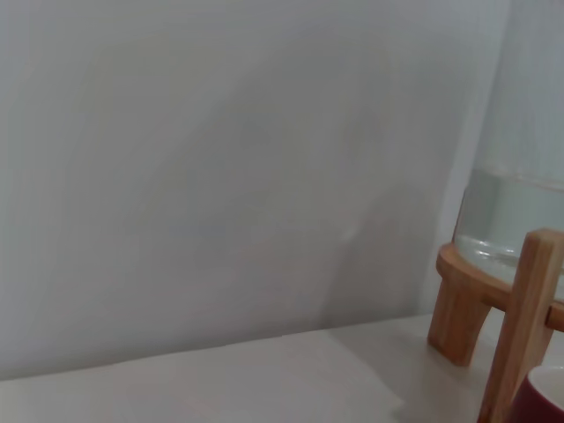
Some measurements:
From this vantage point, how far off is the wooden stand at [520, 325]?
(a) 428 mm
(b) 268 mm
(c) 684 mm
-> (b) 268 mm
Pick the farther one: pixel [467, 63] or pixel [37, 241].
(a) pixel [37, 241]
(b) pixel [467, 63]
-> (b) pixel [467, 63]
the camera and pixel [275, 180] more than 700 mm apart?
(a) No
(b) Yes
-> (a) No
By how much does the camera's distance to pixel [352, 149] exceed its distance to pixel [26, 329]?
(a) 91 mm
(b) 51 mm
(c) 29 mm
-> (a) 91 mm
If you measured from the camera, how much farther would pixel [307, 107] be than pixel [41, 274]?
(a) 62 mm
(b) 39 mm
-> (a) 62 mm
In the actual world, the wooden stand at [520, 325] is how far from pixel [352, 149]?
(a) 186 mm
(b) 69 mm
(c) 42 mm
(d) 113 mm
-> (a) 186 mm
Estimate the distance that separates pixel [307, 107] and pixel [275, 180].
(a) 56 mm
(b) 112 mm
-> (a) 56 mm
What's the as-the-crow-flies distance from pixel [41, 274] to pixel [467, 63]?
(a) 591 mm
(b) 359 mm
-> (b) 359 mm
